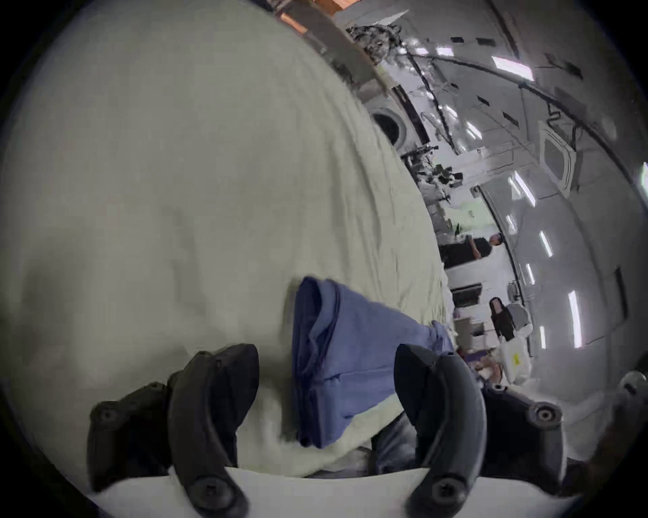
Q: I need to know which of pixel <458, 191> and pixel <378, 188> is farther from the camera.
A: pixel <458, 191>
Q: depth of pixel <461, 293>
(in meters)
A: 4.936 m
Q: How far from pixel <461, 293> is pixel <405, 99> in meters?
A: 5.822 m
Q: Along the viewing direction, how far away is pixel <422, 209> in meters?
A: 0.897 m
